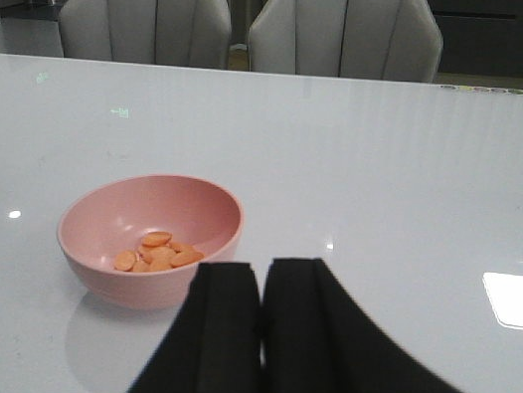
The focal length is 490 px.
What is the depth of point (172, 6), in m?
1.297
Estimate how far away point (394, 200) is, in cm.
50.3
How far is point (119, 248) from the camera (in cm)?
40.0
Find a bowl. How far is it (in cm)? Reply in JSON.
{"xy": [105, 224], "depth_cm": 39.8}
